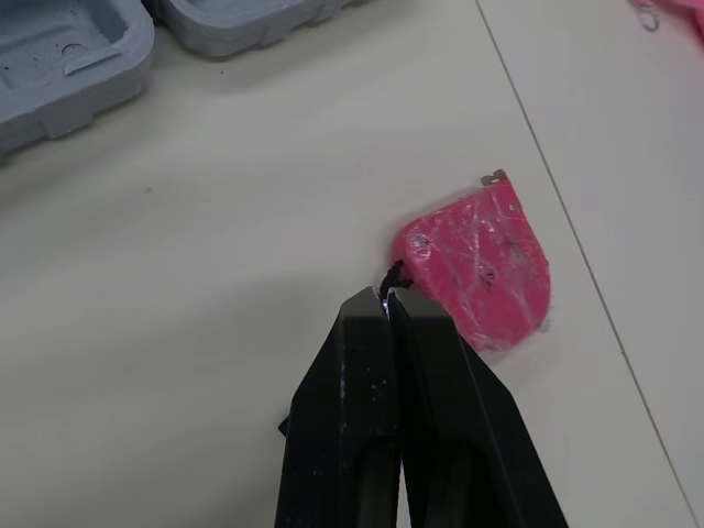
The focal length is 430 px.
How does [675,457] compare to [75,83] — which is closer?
[75,83]

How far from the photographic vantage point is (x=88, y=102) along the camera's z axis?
124 mm

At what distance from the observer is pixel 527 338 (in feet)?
0.599

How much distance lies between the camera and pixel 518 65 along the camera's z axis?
21.7cm

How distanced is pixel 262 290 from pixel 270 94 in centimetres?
7.3

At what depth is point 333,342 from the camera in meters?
0.073

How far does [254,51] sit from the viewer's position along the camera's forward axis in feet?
0.516

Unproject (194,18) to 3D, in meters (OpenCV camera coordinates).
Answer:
(-0.050, -0.081, 0.137)

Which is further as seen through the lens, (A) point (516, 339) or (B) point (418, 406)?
(A) point (516, 339)

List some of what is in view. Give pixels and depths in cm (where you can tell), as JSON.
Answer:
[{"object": "small black cord", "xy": [395, 277]}, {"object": "grey moulded plastic tool case", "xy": [65, 50], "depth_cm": 12.7}, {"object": "pink plastic tape measure", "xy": [480, 264], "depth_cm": 16.2}]

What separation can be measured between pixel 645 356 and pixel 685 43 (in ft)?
0.756

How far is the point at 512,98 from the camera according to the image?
210mm

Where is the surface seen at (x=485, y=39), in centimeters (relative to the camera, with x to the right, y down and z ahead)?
(6.7, -11.6, 21.1)

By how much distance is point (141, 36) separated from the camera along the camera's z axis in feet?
0.423

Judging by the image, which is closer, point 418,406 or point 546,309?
point 418,406

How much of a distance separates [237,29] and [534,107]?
15.0 centimetres

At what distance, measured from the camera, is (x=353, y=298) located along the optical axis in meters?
0.086
